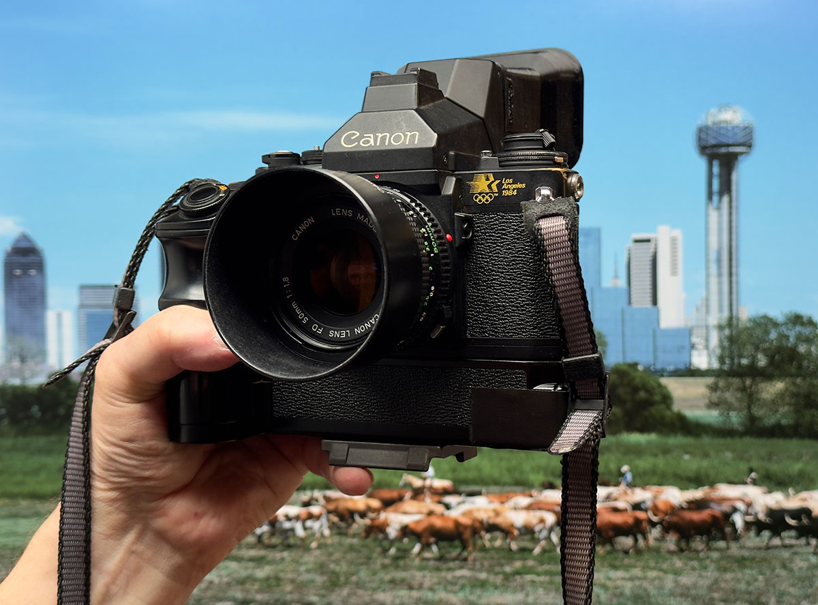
Tell me how wide the strap slider at pixel (596, 404) is.

1.3 centimeters

How long is the camera dial at pixel (204, 199) from one end to the other?

1.9 centimeters

Would you mind estimating how wide the lens front element at pixel (330, 274) is?

5.1 centimeters

How much does the camera baseplate at pixel (392, 453) measure along its longest side?

5.6 centimeters

gripper aperture needed for the lens barrel at pixel (322, 271)?

7.0 centimeters

Not the pixel distance, the real one: how far is the lens barrel at pixel (322, 271) from the lens front element at pixel (330, 274)?

0.3 centimeters

